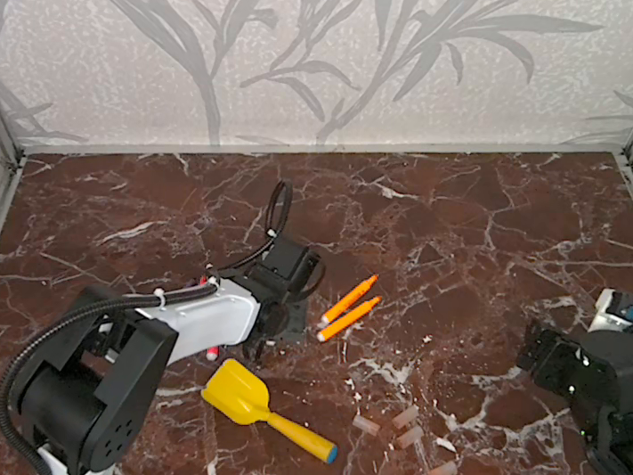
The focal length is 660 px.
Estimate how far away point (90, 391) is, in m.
0.52
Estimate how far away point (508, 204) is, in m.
1.16
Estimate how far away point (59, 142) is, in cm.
126.9
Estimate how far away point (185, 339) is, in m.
0.60
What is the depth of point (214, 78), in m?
1.16
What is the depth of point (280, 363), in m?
0.97
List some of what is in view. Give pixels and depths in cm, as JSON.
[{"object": "aluminium cage frame", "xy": [8, 142], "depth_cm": 123.5}]
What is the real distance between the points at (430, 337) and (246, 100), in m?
0.53
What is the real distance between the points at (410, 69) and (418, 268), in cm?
35.2
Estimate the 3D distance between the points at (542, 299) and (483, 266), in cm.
10.4
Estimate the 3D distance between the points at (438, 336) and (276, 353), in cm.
24.7
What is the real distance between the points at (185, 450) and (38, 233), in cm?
47.0
